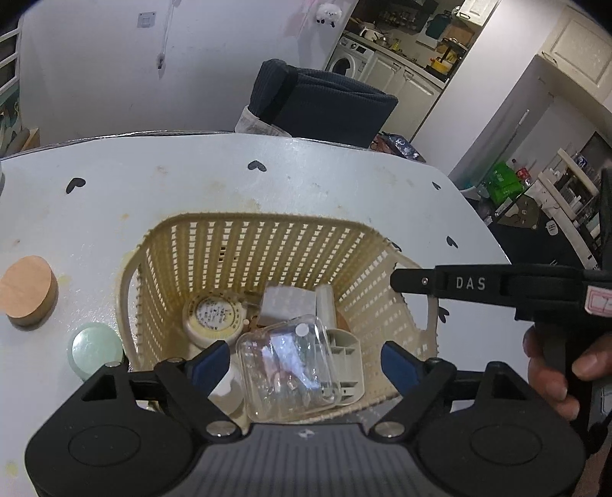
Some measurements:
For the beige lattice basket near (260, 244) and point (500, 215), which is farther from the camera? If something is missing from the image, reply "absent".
point (500, 215)
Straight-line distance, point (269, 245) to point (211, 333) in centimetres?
8.1
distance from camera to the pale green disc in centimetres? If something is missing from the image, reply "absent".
17.1
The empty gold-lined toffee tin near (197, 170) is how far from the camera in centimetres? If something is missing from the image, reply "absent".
absent
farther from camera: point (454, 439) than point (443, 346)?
no
